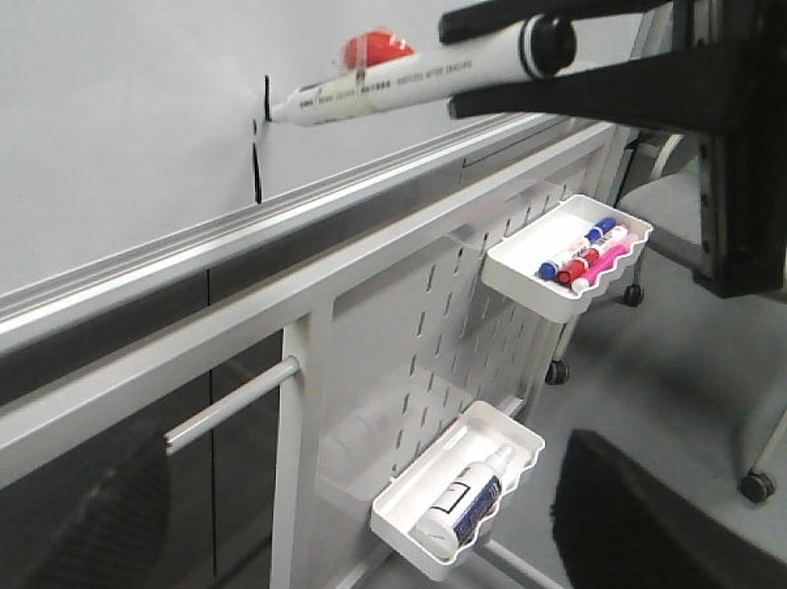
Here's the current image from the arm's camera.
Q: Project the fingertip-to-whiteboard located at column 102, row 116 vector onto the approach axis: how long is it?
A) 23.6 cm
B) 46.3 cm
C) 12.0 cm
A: C
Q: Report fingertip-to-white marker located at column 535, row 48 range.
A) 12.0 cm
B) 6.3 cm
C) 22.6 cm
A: A
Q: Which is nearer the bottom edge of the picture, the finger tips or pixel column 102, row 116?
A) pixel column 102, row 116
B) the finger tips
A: B
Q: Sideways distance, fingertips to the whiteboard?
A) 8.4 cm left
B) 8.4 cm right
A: A
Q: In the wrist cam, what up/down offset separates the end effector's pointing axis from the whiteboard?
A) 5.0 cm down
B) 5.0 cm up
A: B
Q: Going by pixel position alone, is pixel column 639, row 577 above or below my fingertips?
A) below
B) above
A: A
